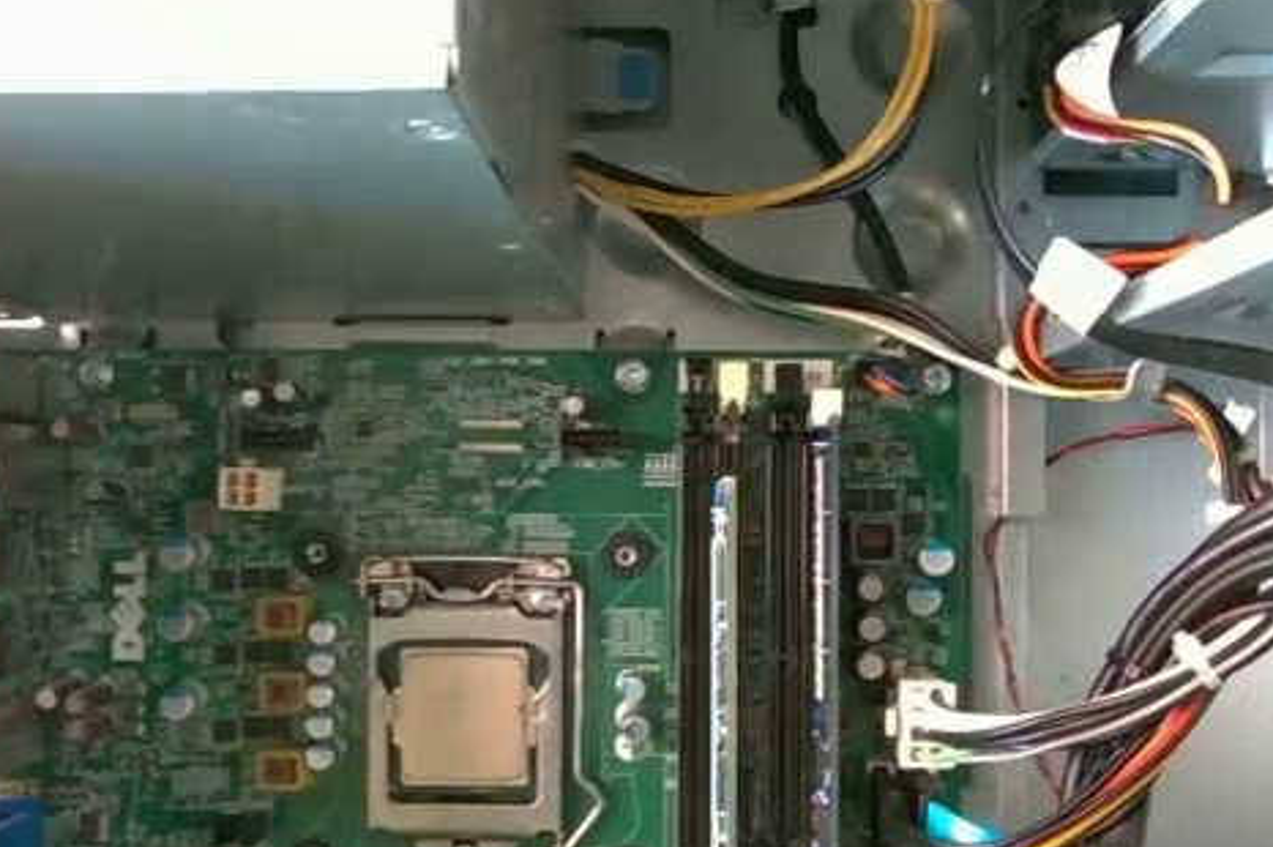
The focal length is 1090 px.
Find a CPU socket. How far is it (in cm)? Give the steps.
Position in the image: (476, 637)
Endpoints: (471, 558), (471, 842)
Apparent size = 842 - 558 = 284 px
Physical size ≈ 6.7 cm
Distance = focal length · physical size / apparent size = 1090 · 6.7 / 284 = 25.7 cm
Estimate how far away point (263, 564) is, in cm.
26.3
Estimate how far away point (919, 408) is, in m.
0.262
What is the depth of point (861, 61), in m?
0.276
